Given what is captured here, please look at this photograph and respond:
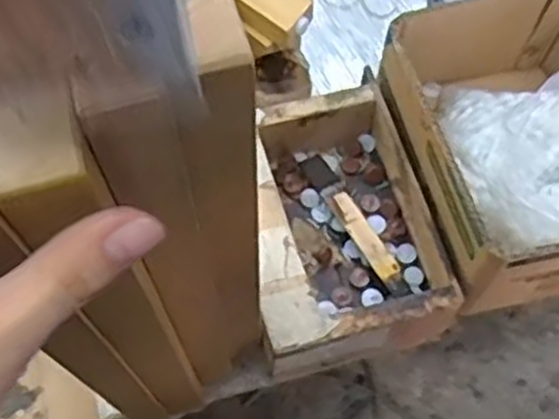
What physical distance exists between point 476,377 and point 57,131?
1.38 meters

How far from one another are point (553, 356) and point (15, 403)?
1185 mm

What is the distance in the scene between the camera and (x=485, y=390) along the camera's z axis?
1483 millimetres

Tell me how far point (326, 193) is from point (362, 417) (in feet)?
2.76

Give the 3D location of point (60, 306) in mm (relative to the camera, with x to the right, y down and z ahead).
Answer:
(-59, 26, 212)

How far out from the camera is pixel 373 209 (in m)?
0.73

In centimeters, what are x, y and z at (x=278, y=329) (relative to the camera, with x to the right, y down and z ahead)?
(-0.1, 9.1, 60.3)

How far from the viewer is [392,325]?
60.9 cm

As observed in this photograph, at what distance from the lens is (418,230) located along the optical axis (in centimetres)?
68.2

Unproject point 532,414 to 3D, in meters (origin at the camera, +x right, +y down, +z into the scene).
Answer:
(0.465, 0.377, 1.469)

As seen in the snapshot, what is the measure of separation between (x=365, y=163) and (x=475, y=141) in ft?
0.38

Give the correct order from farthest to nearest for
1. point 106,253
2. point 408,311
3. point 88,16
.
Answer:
point 408,311, point 106,253, point 88,16

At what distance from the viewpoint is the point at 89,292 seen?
213 mm

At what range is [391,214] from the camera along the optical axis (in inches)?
28.38

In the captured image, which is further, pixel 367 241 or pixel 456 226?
pixel 367 241

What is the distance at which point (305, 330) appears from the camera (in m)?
0.60

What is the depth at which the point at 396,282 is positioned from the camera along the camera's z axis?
0.68 meters

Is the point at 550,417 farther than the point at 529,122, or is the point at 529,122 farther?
the point at 550,417

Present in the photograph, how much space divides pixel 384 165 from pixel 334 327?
20.3 centimetres

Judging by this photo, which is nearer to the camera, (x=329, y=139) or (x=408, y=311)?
(x=408, y=311)

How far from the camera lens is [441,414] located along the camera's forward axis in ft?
4.83

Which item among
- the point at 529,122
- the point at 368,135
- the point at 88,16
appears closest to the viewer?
the point at 88,16

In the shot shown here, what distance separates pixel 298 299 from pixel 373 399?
0.91m
